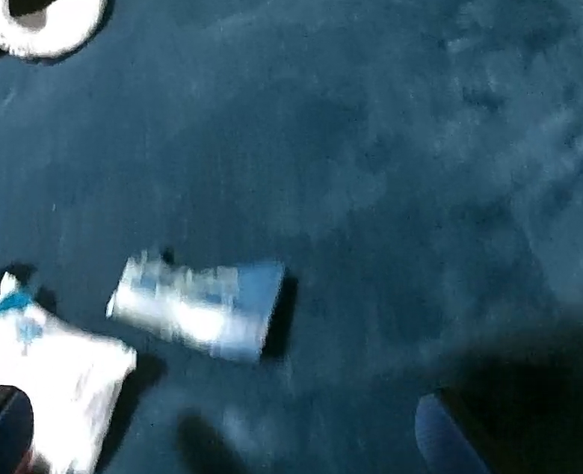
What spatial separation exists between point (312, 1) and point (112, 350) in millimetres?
206

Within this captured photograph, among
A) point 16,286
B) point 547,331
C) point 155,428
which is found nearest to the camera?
point 547,331

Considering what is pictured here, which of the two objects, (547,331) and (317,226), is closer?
(547,331)

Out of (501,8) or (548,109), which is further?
(501,8)

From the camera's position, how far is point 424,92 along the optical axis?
0.582 ft

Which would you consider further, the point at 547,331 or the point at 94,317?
the point at 94,317

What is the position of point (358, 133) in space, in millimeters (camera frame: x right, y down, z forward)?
(27, -41, 180)

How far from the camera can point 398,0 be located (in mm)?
209

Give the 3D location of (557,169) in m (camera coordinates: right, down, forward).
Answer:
(0.094, -0.025, 0.140)

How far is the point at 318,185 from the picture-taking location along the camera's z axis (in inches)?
6.92

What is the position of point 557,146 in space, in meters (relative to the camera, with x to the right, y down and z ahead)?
(0.097, -0.033, 0.144)

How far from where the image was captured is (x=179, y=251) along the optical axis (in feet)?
0.613

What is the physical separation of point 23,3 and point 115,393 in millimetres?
459

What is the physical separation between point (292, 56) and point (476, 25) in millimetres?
92

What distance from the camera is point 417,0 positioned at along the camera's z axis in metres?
0.205

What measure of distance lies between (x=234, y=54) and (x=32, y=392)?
7.62 inches

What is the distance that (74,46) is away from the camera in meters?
0.315

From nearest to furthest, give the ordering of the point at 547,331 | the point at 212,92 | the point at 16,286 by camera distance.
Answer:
the point at 547,331 → the point at 16,286 → the point at 212,92

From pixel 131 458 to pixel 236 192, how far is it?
0.114 meters

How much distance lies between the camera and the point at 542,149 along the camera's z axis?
146 millimetres

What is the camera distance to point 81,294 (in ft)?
0.644

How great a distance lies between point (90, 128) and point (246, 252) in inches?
6.03

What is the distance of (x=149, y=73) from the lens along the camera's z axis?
259 mm
